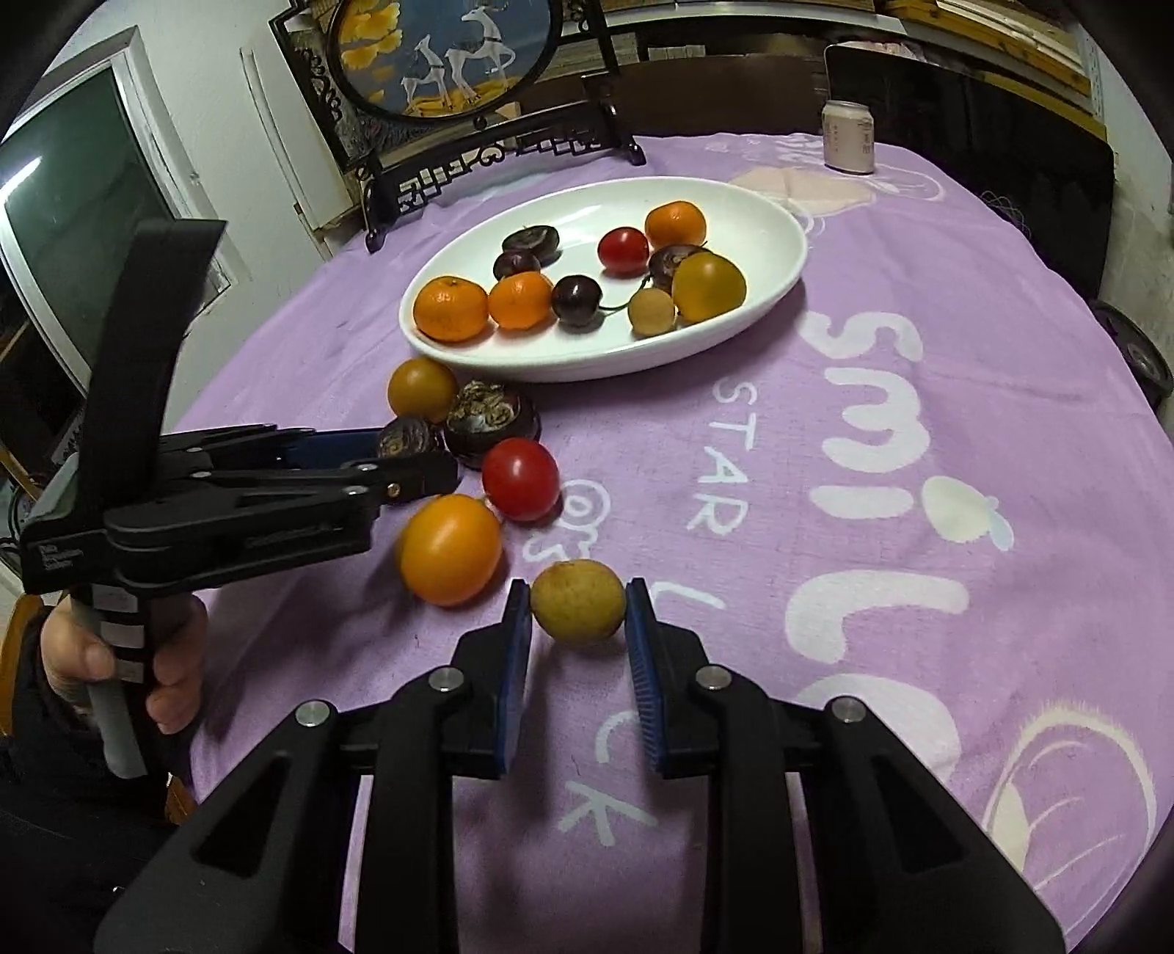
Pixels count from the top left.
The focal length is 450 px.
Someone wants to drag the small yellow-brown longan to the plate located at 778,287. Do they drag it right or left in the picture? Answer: right
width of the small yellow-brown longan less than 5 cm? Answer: yes
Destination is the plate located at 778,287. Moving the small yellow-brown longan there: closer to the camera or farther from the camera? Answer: farther
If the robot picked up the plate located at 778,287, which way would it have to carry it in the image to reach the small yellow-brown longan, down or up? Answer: down
